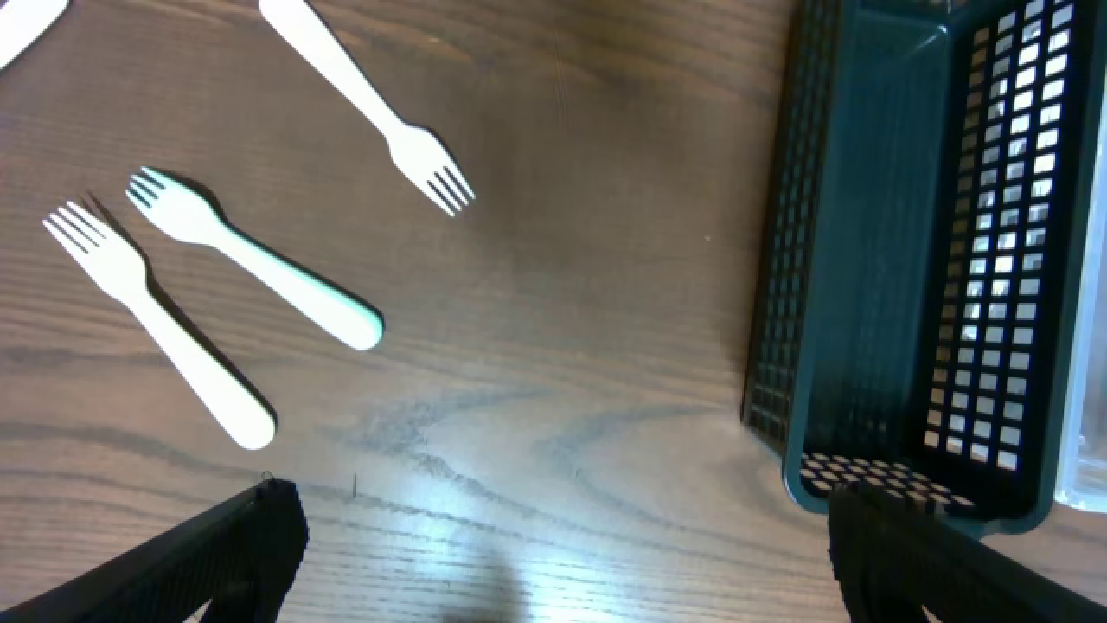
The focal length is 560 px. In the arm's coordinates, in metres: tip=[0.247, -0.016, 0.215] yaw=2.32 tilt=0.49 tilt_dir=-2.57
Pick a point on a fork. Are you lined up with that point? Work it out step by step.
Fork: pixel (113, 262)
Going straight down, the gripper lands at: (519, 381)
Gap right in the image ≈ -0.220 m
Gap up in the image ≈ 0.064 m
Image right, in the arm's axes = (cos(yaw), sin(yaw)) = (cos(2.32), sin(2.32)) = (-0.681, 0.732)
Image up, in the arm's axes = (-sin(yaw), cos(yaw)) = (-0.732, -0.681)
Move = gap right × image right + gap up × image up = -0.220 × (-0.681, 0.732) + 0.064 × (-0.732, -0.681) = (0.103, -0.205) m
Goal = tip + move = (0.247, -0.016) + (0.103, -0.205) = (0.350, -0.221) m
Distance to move = √(0.103² + (-0.205)²) = 0.229 m
Lined up (within 0.02 m)? 0.229 ≥ 0.02, so no
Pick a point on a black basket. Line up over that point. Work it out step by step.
Black basket: pixel (943, 102)
Going straight down, the gripper lands at: (519, 381)
Gap right in the image ≈ 0.256 m
Gap up in the image ≈ 0.168 m
Image right, in the arm's axes = (cos(yaw), sin(yaw)) = (cos(2.32), sin(2.32)) = (-0.681, 0.732)
Image up, in the arm's axes = (-sin(yaw), cos(yaw)) = (-0.732, -0.681)
Move = gap right × image right + gap up × image up = 0.256 × (-0.681, 0.732) + 0.168 × (-0.732, -0.681) = (-0.297, 0.073) m
Goal = tip + move = (0.247, -0.016) + (-0.297, 0.073) = (-0.050, 0.057) m
Distance to move = √((-0.297)² + 0.073²) = 0.306 m
Lined up to begin with (within 0.02 m)? 0.306 ≥ 0.02, so no
